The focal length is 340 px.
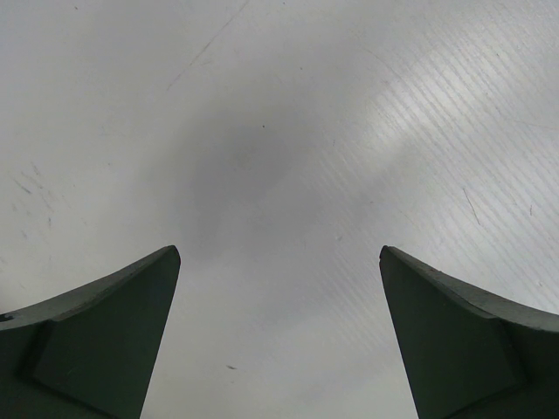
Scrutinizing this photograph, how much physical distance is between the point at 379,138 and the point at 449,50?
55 mm

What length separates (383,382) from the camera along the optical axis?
0.782 ft

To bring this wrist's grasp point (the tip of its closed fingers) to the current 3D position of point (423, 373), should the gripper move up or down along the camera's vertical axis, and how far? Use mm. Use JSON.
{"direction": "down", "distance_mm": 32}

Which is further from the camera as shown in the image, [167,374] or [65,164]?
[167,374]

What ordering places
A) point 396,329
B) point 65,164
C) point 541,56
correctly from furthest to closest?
1. point 65,164
2. point 541,56
3. point 396,329

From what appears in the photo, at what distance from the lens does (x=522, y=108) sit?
17.5 cm

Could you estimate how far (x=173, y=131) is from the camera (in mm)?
217

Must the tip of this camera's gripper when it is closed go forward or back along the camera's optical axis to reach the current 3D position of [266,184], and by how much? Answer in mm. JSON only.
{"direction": "forward", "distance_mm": 65}

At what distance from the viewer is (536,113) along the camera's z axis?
174 mm

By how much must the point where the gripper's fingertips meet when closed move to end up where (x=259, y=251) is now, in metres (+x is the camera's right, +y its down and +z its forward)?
(-0.013, 0.007, 0.079)

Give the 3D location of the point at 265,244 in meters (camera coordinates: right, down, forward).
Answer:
(-0.010, 0.020, 0.227)

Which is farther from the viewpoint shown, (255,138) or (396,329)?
(255,138)

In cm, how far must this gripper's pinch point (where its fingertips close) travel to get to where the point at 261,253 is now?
8.1

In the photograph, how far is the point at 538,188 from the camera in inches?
7.24

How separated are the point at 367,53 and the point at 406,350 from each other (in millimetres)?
148

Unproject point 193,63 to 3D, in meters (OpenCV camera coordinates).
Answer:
(-0.052, -0.090, 0.203)

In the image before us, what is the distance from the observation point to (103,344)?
89mm

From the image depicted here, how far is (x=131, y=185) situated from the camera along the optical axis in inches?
9.22

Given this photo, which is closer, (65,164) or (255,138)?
(255,138)

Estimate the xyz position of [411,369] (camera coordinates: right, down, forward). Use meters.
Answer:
(0.044, 0.053, 0.116)

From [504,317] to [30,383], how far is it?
0.10 meters

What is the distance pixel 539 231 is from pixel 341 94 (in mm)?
135

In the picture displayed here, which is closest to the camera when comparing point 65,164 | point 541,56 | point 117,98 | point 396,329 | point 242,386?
point 396,329

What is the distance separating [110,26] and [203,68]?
6.4cm

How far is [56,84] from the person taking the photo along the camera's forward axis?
22.4 cm

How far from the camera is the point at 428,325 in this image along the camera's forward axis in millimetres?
102

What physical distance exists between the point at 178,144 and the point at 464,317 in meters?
0.19
